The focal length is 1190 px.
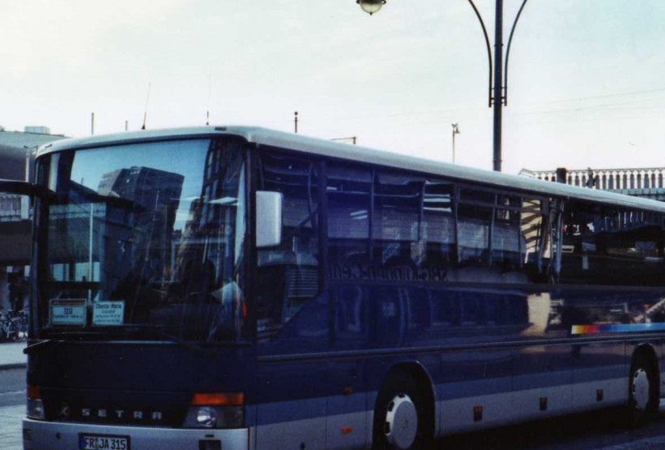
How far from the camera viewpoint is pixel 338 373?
9492 mm

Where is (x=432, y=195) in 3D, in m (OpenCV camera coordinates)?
(0.93, -0.27, 10.98)

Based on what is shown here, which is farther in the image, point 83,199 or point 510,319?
point 510,319

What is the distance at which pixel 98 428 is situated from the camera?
28.6 feet

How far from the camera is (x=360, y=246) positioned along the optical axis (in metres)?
9.92

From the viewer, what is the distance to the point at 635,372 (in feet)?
49.1

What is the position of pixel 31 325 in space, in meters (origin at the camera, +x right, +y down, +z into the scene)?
(-2.33, 0.78, 9.31)

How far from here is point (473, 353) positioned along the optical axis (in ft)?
37.2

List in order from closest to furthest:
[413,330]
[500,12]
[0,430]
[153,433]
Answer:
[153,433]
[413,330]
[0,430]
[500,12]

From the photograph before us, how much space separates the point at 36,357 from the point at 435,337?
11.7ft

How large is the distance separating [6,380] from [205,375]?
14703 mm

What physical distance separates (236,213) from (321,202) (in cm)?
114

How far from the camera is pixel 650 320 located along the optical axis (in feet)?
49.9

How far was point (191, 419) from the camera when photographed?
8428mm

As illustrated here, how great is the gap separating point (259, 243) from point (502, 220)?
4.29 metres

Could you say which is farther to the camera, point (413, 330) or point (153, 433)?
point (413, 330)

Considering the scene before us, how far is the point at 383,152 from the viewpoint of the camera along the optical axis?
10.4m

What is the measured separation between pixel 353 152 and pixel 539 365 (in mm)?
3919

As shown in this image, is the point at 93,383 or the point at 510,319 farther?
the point at 510,319

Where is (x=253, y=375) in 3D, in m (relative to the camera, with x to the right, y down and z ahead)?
(-0.56, 1.07, 8.51)

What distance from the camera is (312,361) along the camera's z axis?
9.18 metres

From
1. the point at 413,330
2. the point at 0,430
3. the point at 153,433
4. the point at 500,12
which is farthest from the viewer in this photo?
the point at 500,12

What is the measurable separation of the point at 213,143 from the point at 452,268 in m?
3.24
